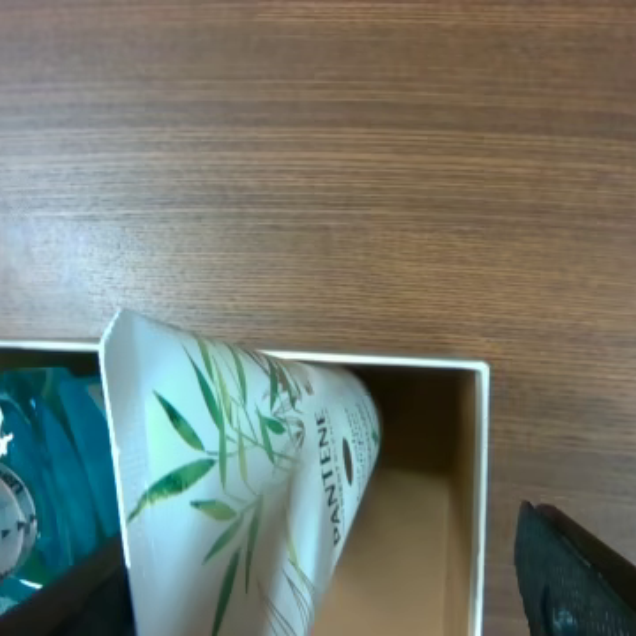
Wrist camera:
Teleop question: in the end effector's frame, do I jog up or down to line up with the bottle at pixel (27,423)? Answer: down
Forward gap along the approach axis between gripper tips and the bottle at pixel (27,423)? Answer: 5.7 cm
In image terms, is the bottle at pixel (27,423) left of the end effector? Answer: yes
